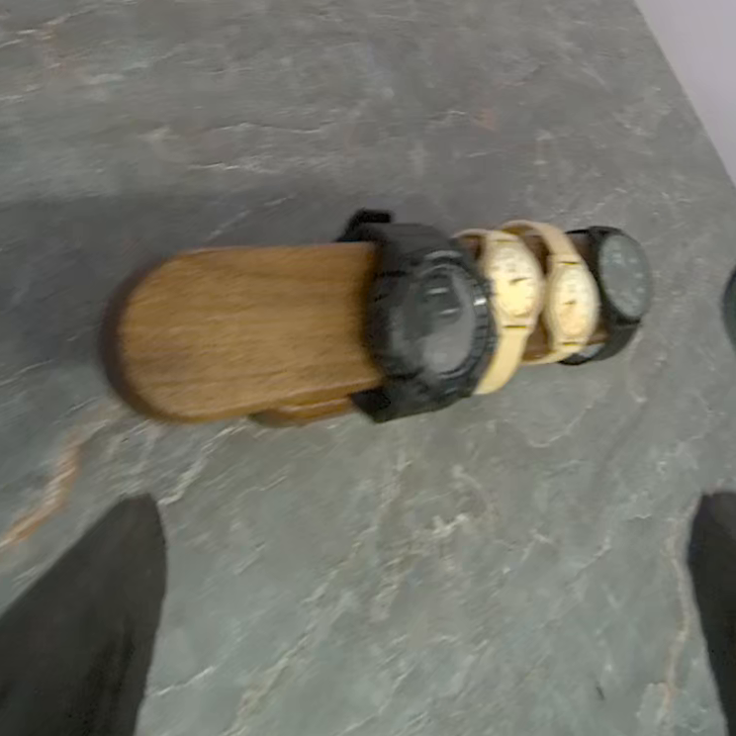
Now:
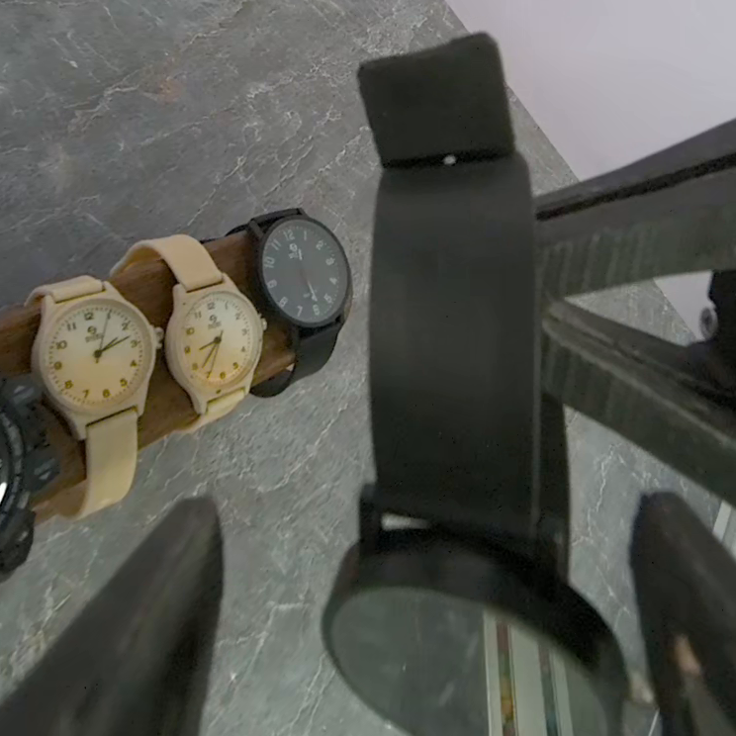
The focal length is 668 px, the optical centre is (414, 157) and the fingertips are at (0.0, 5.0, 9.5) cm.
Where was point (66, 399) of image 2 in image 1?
[496, 304]
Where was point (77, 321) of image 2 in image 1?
[505, 256]
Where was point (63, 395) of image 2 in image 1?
[495, 300]
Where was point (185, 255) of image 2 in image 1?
[554, 237]
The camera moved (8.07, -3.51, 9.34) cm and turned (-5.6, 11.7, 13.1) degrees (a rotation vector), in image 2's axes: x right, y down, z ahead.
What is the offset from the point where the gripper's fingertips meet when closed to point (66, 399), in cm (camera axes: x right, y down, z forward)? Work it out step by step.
Match in image 1: (496, 304)
Lens distortion: small
Without the rotation = (496, 304) rotated by (5.6, -11.7, -13.1) degrees = (383, 230)
Disparity in x = 383 - 66 = 317 px
Pixels from centre = 383 - 414 = -31 px
Depth = (focal length * move right - pixels from centre * move ahead) / disparity = (668 * 8.07 - (-31) * 9.34) / 317 = (5390.76 - (-289.54)) / 317 = 5680.3 / 317 = 17.9 cm
Right of the camera ≈ -9.4 cm
Down from the camera ≈ 6.1 cm
From the fingertips = (right, down, depth) - fingertips = (-9.4, 6.1, 17.9) - (0.0, 5.0, 9.5) = (-9.4, 1.1, 8.4) cm
Would the fingertips close on that exact spot? no
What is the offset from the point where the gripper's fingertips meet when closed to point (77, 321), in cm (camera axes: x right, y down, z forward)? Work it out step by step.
Match in image 1: (505, 256)
Lens distortion: small
Without the rotation = (505, 256) rotated by (5.6, -11.7, -13.1) degrees = (381, 182)
Disparity in x = 381 - 77 = 304 px
Pixels from centre = 381 - 414 = -33 px
Depth = (focal length * move right - pixels from centre * move ahead) / disparity = (668 * 8.07 - (-33) * 9.34) / 304 = (5390.76 - (-308.22)) / 304 = 5698.98 / 304 = 18.7 cm
Right of the camera ≈ -9.4 cm
Down from the camera ≈ 4.3 cm
From the fingertips = (right, down, depth) - fingertips = (-9.4, 4.3, 18.7) - (0.0, 5.0, 9.5) = (-9.4, -0.7, 9.2) cm
Would the fingertips close on that exact spot? no
